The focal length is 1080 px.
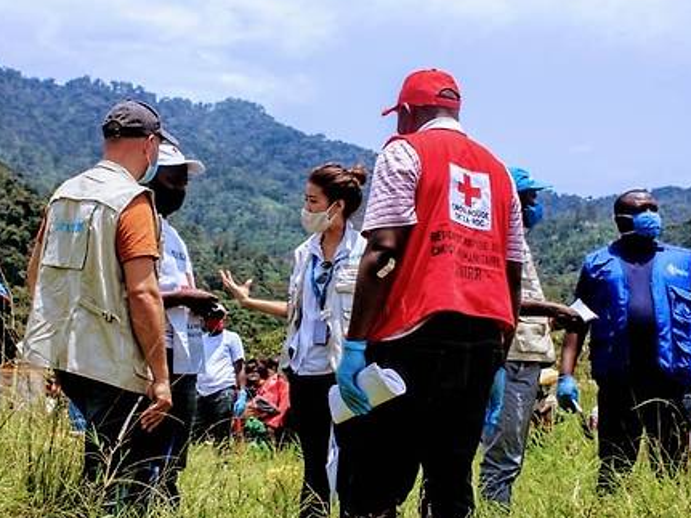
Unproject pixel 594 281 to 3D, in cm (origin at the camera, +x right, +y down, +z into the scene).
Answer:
(108, 10, 477)

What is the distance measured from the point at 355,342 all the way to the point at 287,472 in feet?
6.77

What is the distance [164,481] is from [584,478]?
6.85 ft

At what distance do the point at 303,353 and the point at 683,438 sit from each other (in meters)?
1.70

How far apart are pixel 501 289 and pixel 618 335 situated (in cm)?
178

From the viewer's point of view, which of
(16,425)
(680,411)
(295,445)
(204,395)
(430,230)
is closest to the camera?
(430,230)

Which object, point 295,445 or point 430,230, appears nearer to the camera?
point 430,230

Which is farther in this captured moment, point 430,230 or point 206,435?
point 206,435

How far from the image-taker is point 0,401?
4.07 meters

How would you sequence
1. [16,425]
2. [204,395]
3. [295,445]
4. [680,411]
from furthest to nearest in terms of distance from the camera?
1. [295,445]
2. [204,395]
3. [680,411]
4. [16,425]

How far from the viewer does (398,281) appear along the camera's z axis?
2.91m

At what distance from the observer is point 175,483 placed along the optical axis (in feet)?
11.8

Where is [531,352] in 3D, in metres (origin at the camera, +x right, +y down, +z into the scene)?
(0.75, 0.38, 4.39)

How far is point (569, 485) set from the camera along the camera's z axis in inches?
178

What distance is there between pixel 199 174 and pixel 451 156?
4.88 feet

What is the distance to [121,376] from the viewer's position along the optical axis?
325 centimetres

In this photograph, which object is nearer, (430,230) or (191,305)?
(430,230)

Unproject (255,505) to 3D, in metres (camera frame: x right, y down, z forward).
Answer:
(-0.31, 0.85, 3.67)

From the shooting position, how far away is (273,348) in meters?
20.7

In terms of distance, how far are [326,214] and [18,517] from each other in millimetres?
1698

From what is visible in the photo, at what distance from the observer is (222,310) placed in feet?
12.7

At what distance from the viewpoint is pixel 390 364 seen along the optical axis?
2901 mm

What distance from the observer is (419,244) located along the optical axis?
9.55 feet
